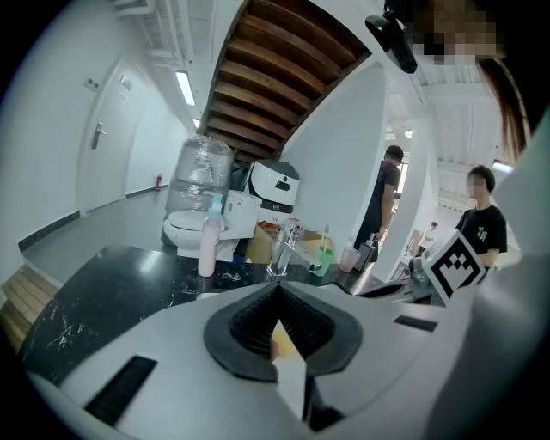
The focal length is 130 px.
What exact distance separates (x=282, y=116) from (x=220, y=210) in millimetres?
1847

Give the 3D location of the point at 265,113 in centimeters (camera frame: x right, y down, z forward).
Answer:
(-13.7, -144.8, 150.3)

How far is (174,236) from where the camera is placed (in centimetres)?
69.2

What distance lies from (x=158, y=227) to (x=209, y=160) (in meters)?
1.257

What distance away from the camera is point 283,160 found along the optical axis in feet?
7.123

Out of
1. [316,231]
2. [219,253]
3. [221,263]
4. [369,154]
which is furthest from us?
[316,231]

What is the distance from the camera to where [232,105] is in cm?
140.2

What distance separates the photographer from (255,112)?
152.3cm

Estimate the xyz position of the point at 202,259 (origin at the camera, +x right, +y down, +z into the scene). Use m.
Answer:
(-0.164, 0.094, 0.259)

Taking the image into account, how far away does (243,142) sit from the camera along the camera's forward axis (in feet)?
6.636

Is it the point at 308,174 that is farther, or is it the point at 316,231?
the point at 308,174

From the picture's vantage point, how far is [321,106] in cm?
141.8

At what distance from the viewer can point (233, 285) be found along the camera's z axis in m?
0.280

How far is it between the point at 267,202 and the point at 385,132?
48.93 inches

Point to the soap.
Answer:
(283,340)

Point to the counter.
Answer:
(103, 296)

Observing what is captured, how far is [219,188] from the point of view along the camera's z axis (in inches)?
45.86

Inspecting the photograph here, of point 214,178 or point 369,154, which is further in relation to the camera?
point 214,178

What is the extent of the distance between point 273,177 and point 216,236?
3.587 feet
